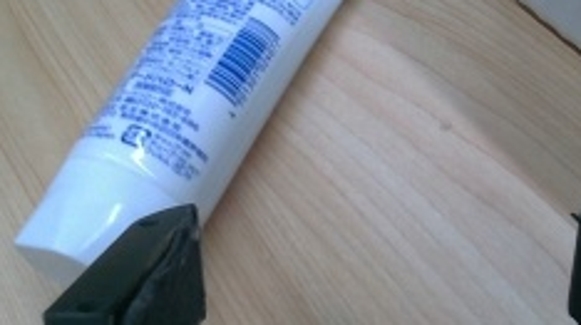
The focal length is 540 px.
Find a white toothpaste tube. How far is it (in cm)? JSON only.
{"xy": [155, 160], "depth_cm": 13.7}
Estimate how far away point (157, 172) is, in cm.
13.7
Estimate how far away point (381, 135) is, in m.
0.183
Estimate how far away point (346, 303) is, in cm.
15.8
